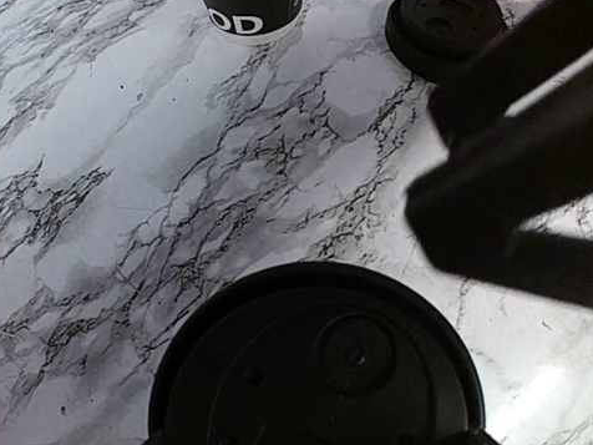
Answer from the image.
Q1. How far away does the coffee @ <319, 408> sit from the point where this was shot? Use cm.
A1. 8.6 centimeters.

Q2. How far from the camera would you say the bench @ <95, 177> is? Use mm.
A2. Maybe 241 millimeters.

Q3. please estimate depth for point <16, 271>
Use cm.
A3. Around 22.2 centimeters.

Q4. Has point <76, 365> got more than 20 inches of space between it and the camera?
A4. No

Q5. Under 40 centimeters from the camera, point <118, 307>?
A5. Yes

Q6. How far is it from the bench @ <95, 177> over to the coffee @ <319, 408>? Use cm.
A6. Best guess: 21.4 centimeters.

